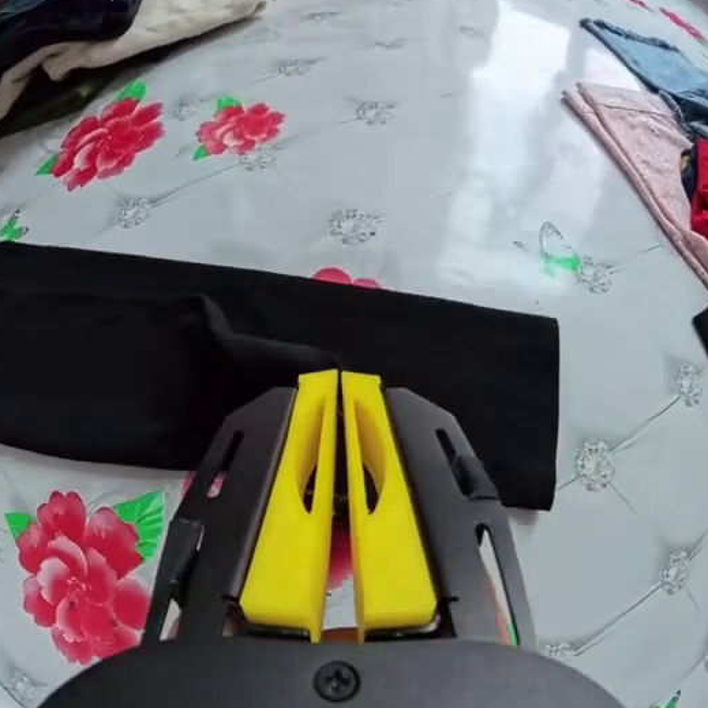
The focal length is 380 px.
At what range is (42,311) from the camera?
0.276 meters

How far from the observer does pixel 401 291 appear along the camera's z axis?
0.280m

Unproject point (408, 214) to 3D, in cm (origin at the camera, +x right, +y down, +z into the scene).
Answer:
(4.5, -11.3, 30.2)

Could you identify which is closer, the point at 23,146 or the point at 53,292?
the point at 53,292

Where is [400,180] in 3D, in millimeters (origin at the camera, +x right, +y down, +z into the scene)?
(42, -149, 314)

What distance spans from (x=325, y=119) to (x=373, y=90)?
69 millimetres

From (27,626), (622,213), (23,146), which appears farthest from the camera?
(23,146)

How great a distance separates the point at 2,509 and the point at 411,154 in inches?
19.17

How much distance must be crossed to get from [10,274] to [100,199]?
125mm

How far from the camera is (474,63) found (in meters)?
0.375

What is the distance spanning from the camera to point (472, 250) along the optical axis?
292mm

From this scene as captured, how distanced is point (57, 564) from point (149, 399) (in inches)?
6.34

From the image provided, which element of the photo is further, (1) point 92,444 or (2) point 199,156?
(2) point 199,156

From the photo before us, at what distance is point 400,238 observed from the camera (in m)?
0.295

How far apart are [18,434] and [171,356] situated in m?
0.166

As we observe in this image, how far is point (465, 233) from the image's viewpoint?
29.7 cm

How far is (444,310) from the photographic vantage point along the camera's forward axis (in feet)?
0.883

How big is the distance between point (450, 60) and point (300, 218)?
29.7 cm

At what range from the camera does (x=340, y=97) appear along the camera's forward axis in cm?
35.1

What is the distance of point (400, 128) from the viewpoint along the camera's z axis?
335 mm

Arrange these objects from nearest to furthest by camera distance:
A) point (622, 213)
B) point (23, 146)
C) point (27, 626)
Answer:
point (27, 626)
point (622, 213)
point (23, 146)

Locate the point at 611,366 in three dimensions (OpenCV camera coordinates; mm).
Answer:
(202, 6, 263)

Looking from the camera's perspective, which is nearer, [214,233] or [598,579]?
[598,579]
